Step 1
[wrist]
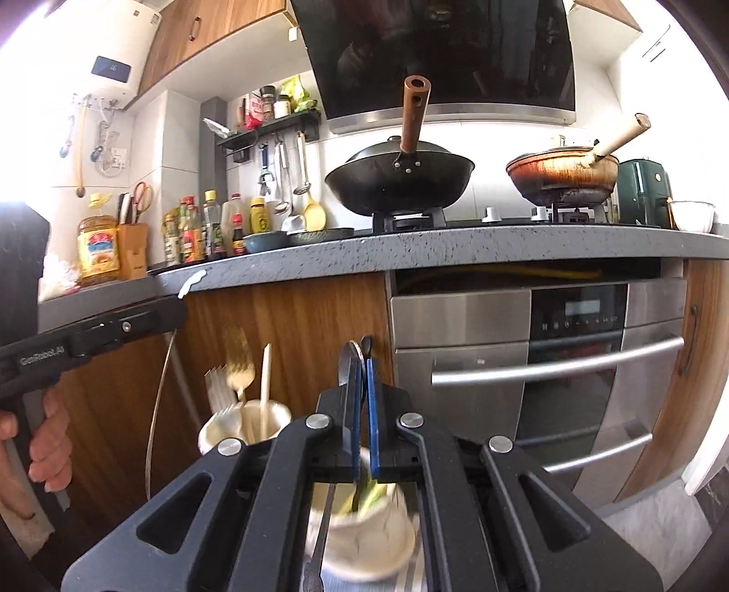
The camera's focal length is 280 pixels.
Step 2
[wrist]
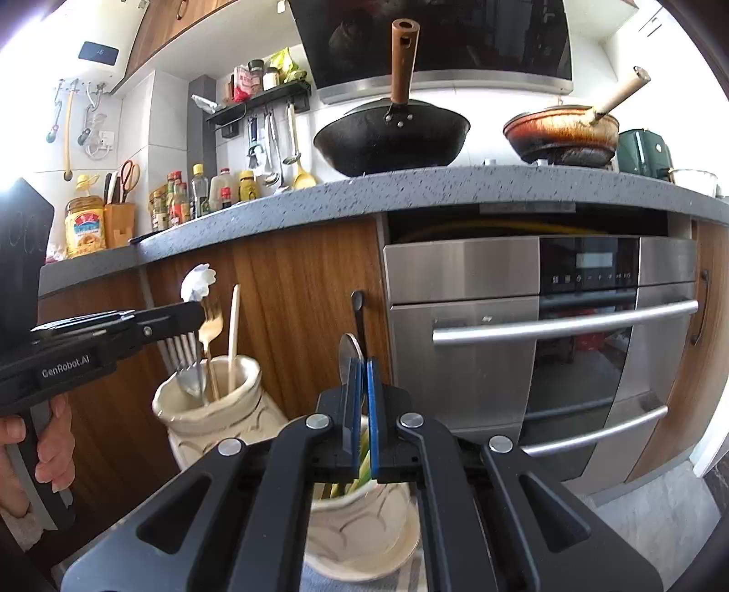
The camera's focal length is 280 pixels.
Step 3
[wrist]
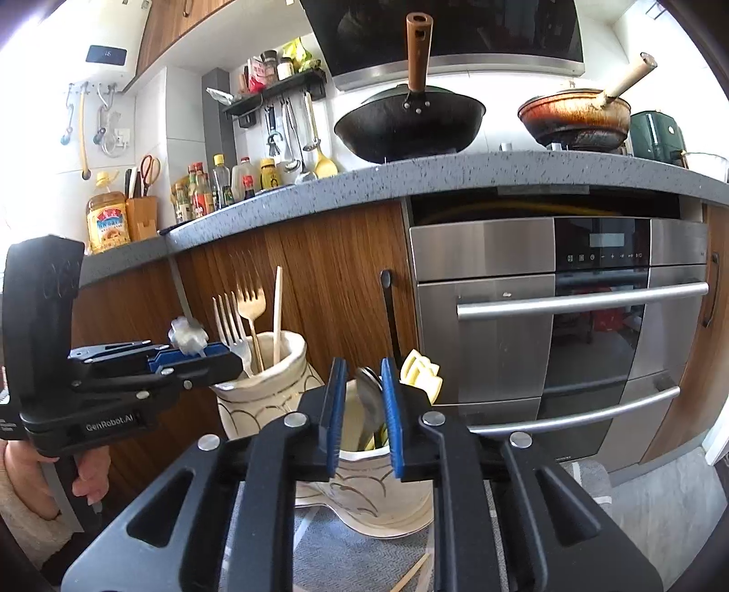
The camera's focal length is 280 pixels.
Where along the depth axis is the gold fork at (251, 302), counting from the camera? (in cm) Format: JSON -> {"answer_cm": 24.2}
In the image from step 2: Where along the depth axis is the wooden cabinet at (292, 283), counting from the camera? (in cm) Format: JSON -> {"answer_cm": 37.7}
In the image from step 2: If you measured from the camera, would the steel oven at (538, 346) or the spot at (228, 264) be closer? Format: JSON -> {"answer": "steel oven at (538, 346)"}
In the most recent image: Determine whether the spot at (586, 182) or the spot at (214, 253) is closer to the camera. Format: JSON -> {"answer": "spot at (586, 182)"}
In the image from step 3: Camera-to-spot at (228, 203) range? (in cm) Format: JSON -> {"answer_cm": 79.5}
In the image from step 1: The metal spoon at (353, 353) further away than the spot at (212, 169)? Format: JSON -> {"answer": false}
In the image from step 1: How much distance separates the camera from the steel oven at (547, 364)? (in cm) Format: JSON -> {"answer_cm": 31.2}
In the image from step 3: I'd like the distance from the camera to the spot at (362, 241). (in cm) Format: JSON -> {"answer_cm": 37.7}
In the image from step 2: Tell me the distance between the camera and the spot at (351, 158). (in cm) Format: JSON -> {"answer_cm": 51.3}
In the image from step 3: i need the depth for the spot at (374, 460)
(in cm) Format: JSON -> {"answer_cm": 13.6}
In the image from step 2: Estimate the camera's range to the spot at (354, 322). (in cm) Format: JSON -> {"answer_cm": 37.3}
